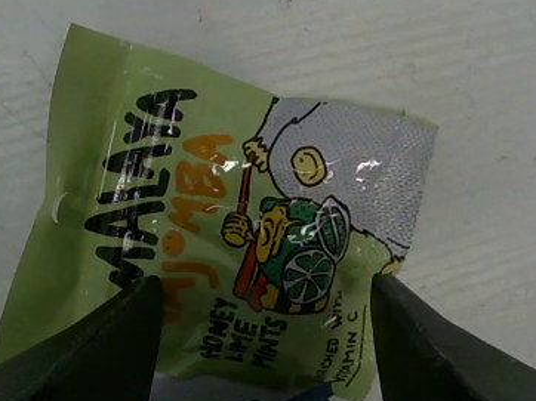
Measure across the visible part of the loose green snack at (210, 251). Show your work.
Actual size: about 7.8 cm
Edges: (181, 376), (250, 87)
Size in pixels = sqrt((250 - 181)^2 + (376 - 87)^2) = 297 px
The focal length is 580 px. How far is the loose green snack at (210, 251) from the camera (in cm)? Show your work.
Distance from the camera = focal length * actual size / size in pixels = 580 * 7.8 / 297 = 15.2 cm
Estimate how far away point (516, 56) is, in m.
0.168
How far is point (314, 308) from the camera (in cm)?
15.2
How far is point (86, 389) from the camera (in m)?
0.091
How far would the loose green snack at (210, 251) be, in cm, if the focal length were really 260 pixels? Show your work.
Distance from the camera = focal length * actual size / size in pixels = 260 * 7.8 / 297 = 6.8 cm
